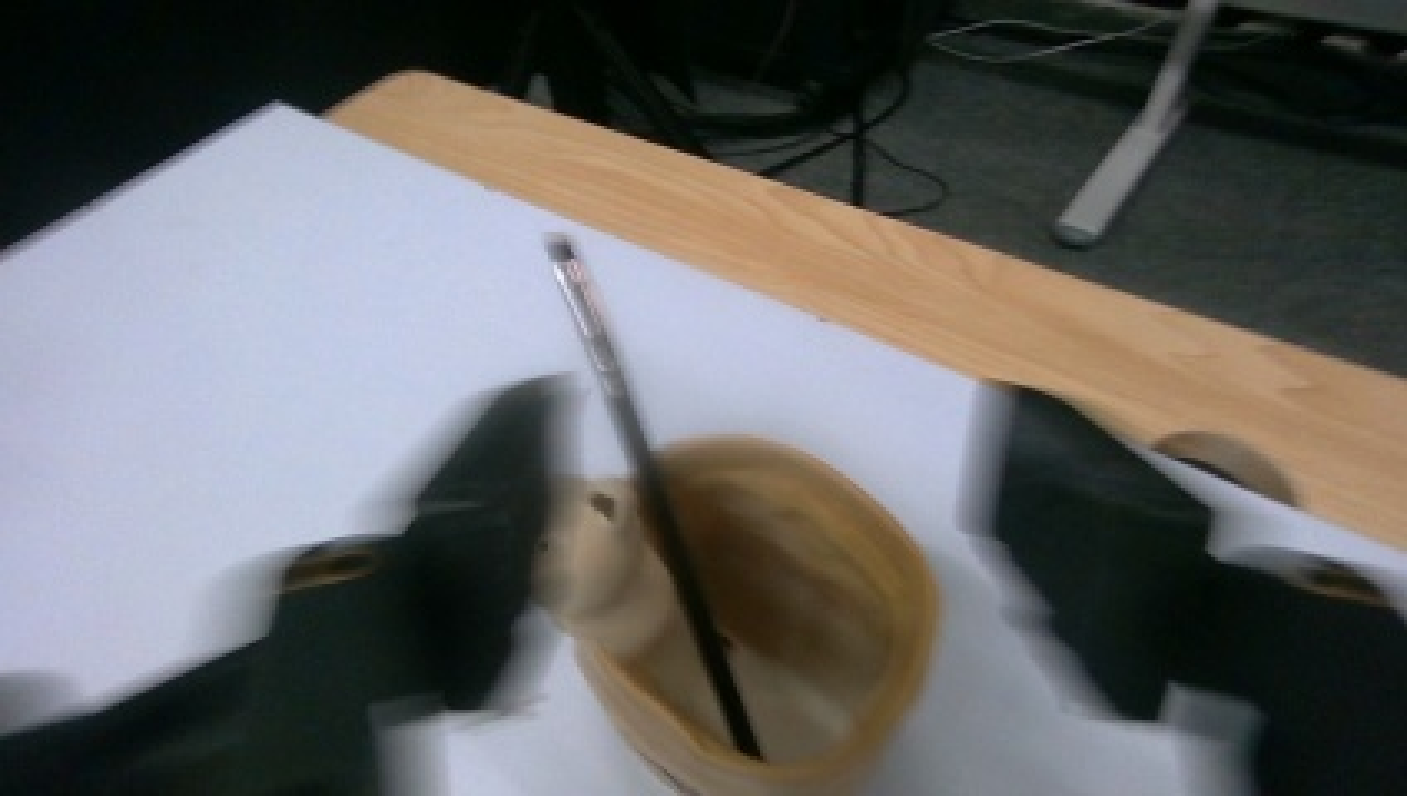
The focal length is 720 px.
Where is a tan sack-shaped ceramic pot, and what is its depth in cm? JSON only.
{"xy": [814, 568], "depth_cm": 19.5}
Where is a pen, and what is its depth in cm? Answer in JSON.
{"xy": [572, 280], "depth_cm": 32.9}
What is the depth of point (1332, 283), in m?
1.177
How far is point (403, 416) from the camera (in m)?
0.287
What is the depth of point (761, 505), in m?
0.183
